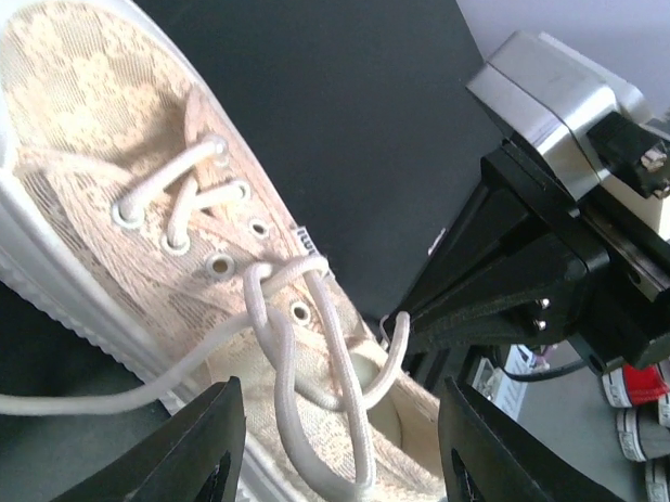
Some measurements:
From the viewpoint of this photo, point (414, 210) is three hundred forty millimetres away.
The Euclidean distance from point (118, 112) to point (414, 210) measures two hundred thirty-eight millimetres.
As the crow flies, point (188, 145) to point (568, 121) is one hundred seventeen millimetres.
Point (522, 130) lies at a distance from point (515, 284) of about sixty-three millimetres.
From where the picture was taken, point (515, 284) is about one hundred fifty-eight millimetres away.
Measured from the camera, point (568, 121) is one hundred eleven millimetres away.
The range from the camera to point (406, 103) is three hundred seventy-five millimetres.
